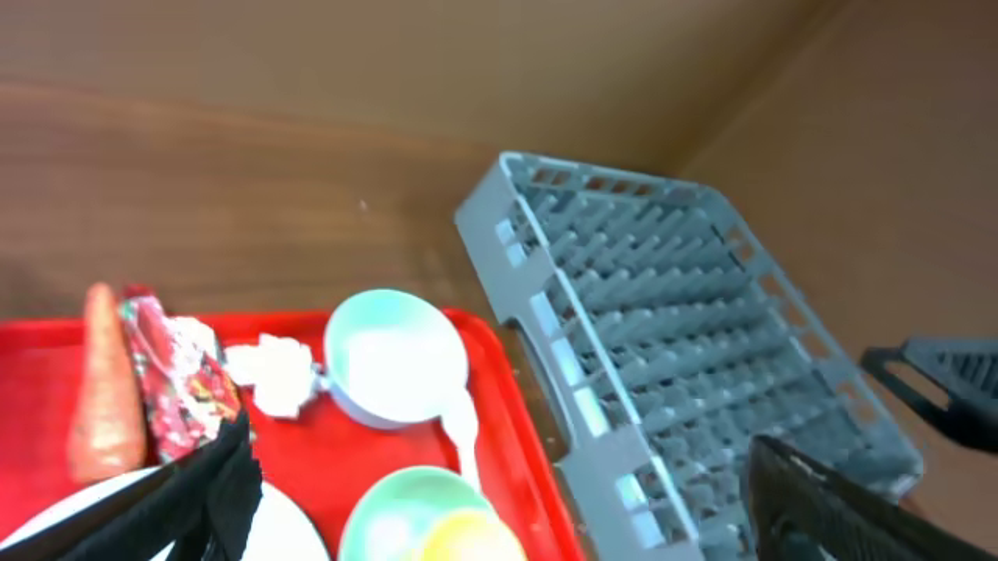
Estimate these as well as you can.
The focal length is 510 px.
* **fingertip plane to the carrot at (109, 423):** 6.1 in
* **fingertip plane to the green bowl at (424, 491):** 7.6 in
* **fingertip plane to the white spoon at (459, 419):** 10.8 in
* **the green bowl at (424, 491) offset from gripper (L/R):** 2.2 in left
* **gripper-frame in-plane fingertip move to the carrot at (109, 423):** 9.0 in left, 5.1 in down
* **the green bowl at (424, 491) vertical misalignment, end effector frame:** 8.9 in down
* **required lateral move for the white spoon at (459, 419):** left
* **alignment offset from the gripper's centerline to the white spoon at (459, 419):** 1.4 in left, 9.1 in down
